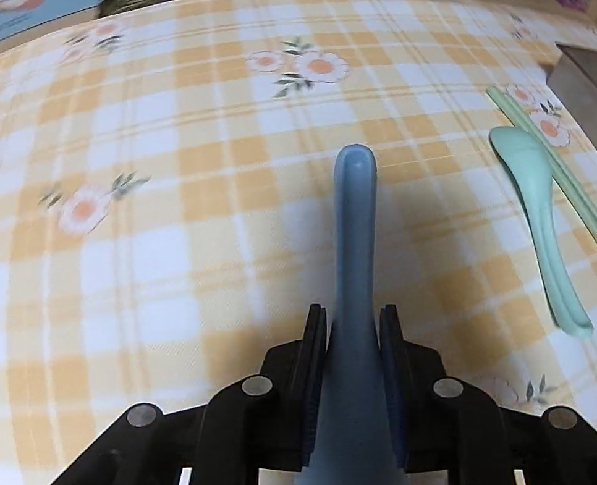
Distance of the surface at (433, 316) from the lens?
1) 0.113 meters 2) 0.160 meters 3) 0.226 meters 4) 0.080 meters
2)
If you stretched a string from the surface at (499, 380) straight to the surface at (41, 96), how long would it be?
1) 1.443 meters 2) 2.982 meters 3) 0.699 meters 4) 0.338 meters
4)
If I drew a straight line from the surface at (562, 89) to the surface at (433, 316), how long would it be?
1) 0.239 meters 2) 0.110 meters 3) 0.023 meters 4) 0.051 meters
1)
